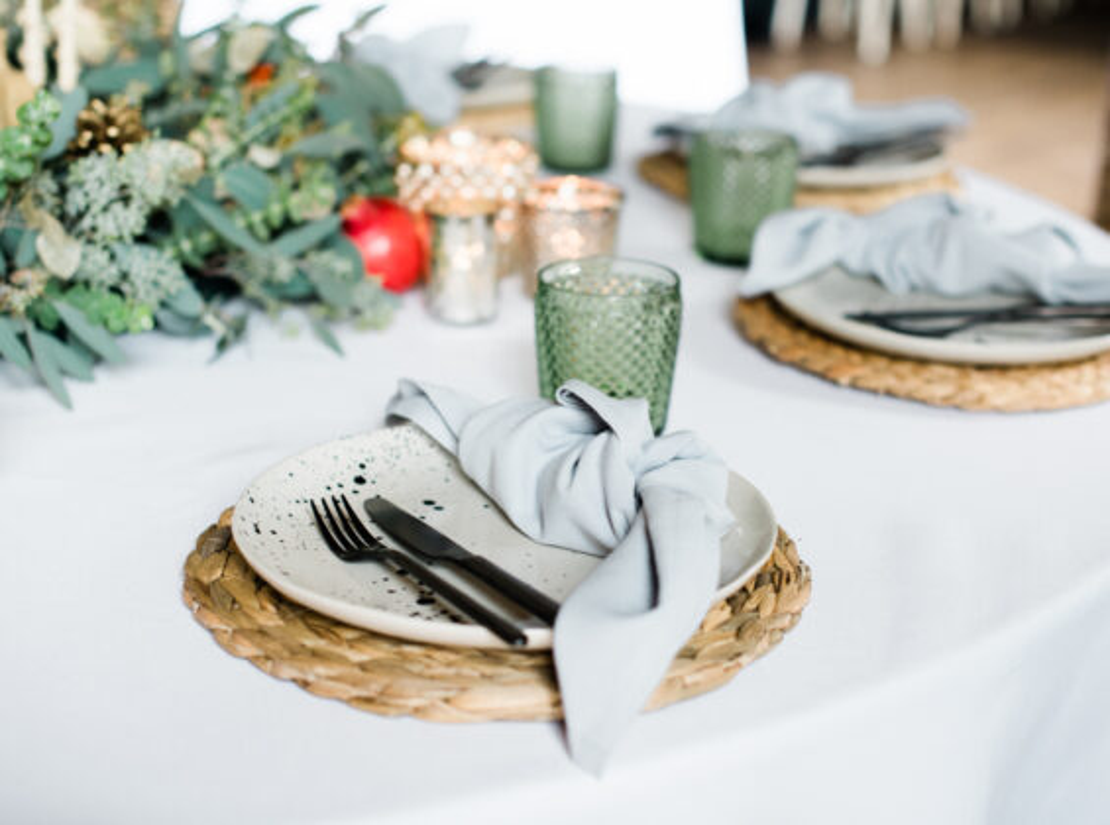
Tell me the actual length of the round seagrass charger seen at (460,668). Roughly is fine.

~280mm.

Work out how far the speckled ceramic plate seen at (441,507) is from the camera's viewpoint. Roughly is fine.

~995mm.

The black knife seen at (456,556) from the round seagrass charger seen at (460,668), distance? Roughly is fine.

~67mm.

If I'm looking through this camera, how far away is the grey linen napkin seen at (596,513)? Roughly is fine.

~940mm.

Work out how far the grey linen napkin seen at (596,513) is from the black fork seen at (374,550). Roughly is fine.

~119mm.

